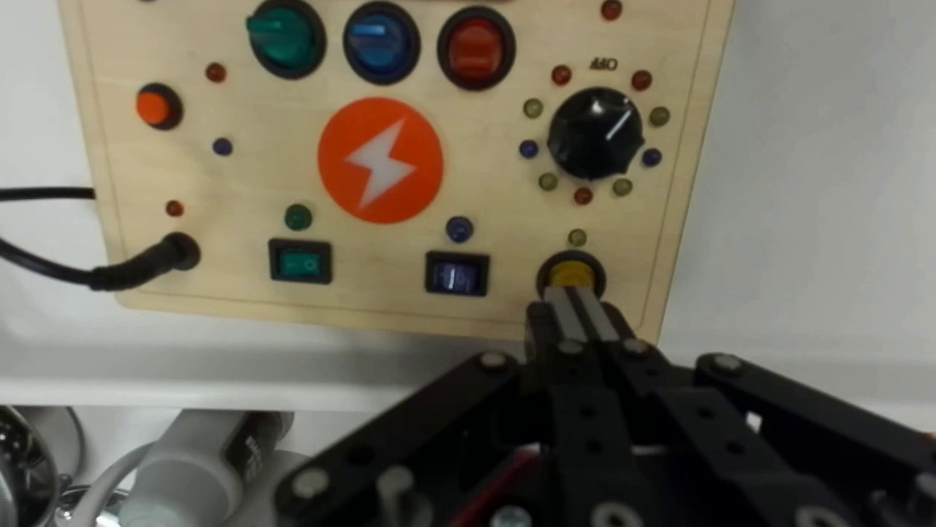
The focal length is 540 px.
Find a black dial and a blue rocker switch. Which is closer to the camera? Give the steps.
Black dial: pixel (596, 132), depth ~ 14.8 cm
Blue rocker switch: pixel (457, 274), depth ~ 17.3 cm
Compare the depths: 14.8 < 17.3
Closer to the camera: black dial
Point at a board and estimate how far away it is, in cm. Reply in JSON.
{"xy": [257, 176], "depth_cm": 17.1}
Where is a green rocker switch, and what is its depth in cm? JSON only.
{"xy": [300, 263], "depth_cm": 18.0}
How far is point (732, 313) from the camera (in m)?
0.20
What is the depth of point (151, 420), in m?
0.25
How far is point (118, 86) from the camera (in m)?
0.16
